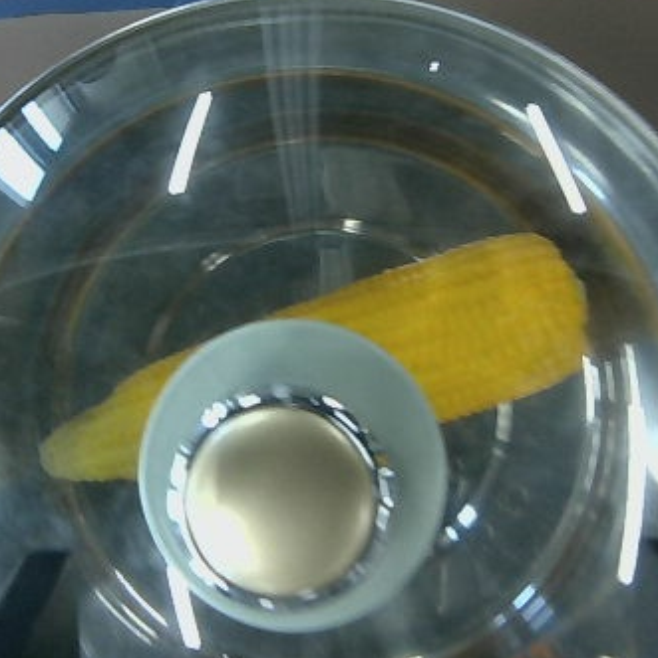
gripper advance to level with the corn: 11.5 cm
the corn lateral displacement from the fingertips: 4.7 cm right
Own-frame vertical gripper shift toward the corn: up
